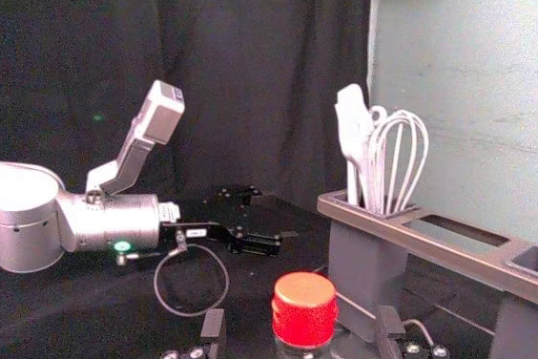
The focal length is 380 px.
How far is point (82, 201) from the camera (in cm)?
35.7
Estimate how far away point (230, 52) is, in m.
0.822
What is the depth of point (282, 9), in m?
0.833
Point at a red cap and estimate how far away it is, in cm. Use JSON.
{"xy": [304, 309], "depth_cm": 16.5}
